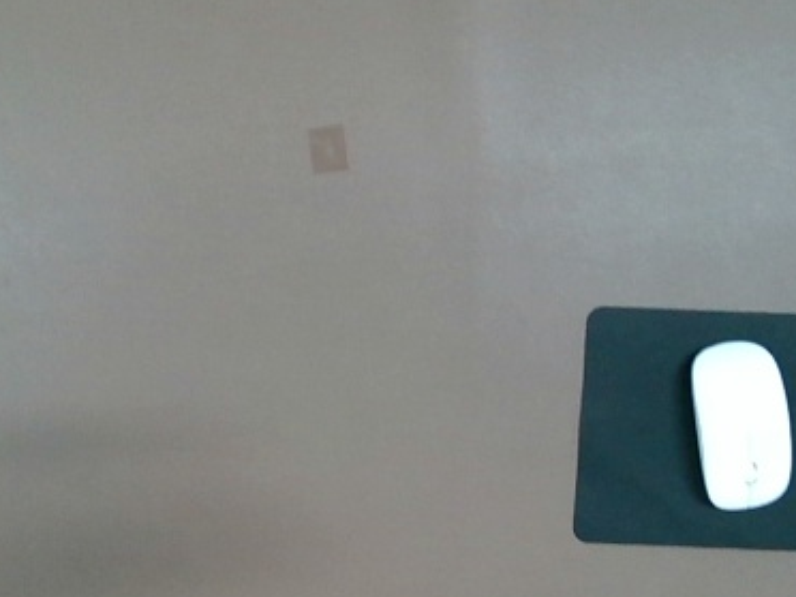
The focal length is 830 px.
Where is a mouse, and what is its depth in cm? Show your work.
Position in the image: (739, 381)
Edges: (732, 340), (753, 508)
Apparent size = √((753 − 732)² + (508 − 340)²) = 169 px
True size ≈ 11.2 cm
Depth = focal length × true size ÷ apparent size = 830 × 11.2 ÷ 169 = 55.0 cm
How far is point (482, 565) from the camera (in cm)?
57.7
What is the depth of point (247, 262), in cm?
55.9
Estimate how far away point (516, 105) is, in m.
0.543
